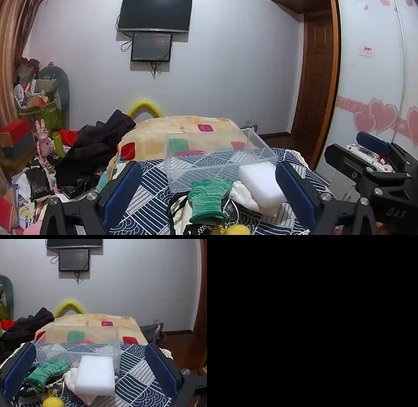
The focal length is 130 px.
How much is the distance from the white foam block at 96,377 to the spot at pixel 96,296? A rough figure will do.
Around 1.5 metres, point to point.

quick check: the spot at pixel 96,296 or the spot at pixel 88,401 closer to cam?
The spot at pixel 88,401, I think.

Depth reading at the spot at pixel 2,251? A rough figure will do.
It's 1.3 metres away.

